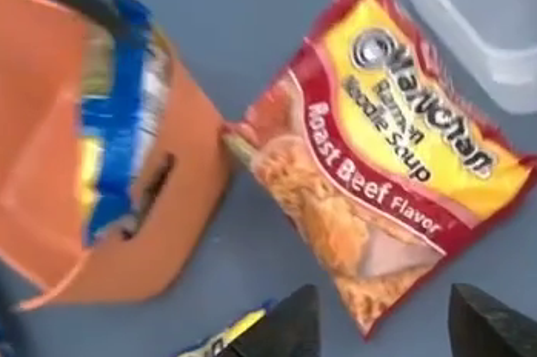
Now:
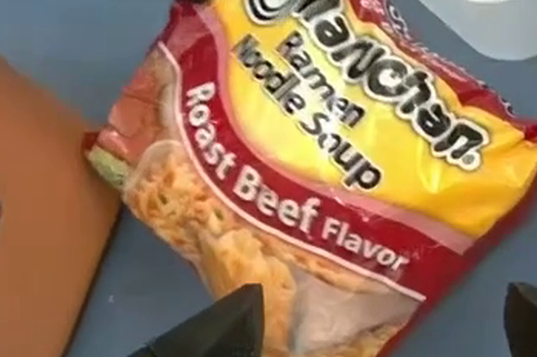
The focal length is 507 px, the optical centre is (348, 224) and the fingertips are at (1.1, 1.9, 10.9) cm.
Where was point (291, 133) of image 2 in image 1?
[378, 142]
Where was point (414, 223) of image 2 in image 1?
[447, 206]
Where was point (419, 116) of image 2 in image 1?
[456, 142]
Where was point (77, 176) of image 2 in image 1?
[215, 149]
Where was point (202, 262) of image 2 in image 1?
[301, 217]
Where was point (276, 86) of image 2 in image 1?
[370, 112]
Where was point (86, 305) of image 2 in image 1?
[202, 237]
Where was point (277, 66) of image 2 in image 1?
[371, 100]
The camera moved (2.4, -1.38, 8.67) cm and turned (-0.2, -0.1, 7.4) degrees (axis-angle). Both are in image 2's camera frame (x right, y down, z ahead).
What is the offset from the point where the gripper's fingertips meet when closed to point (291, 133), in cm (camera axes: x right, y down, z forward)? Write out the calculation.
In image 1: (378, 142)
Lens distortion: small
With the camera's turn undone = (378, 142) rotated by (0.2, 0.1, -7.4) degrees = (368, 137)
Disparity in x = 368 - 291 = 77 px
Pixels from centre = 368 - 348 = 20 px
Depth = (focal length × move right - pixels from centre × move ahead) / disparity = (507 × 2.4 - 20 × 8.67) / 77 = (1216.8 - 173.4) / 77 = 1043.4 / 77 = 13.6 cm
Right of the camera = (x - centre x) × depth / focal length = (291 - 348) × 13.6 / 507 = -1.5 cm
Down from the camera = (y - centre y) × depth / focal length = (133 - 224) × 13.6 / 507 = -2.4 cm
Offset = (right, down, depth) - fingertips = (-1.5, -2.4, 13.6) - (1.1, 1.9, 10.9) = (-2.6, -4.3, 2.7) cm
If I closed now, would that point be between the fingertips? no
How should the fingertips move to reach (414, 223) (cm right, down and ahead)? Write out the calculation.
In image 1: (447, 206)
Lens distortion: small
With the camera's turn undone = (447, 206) rotated by (0.2, 0.1, -7.4) degrees = (445, 192)
Disparity in x = 445 - 414 = 31 px
Pixels from centre = 445 - 348 = 97 px
Depth = (focal length × move right - pixels from centre × move ahead) / disparity = (507 × 2.4 - 97 × 8.67) / 31 = (1216.8 - 840.99) / 31 = 375.81 / 31 = 12.1 cm
Right of the camera = (x - centre x) × depth / focal length = (414 - 348) × 12.1 / 507 = 1.6 cm
Down from the camera = (y - centre y) × depth / focal length = (223 - 224) × 12.1 / 507 = 0.0 cm
Offset = (right, down, depth) - fingertips = (1.6, 0.0, 12.1) - (1.1, 1.9, 10.9) = (0.5, -1.9, 1.2) cm
If I closed now, would that point be between the fingertips? no
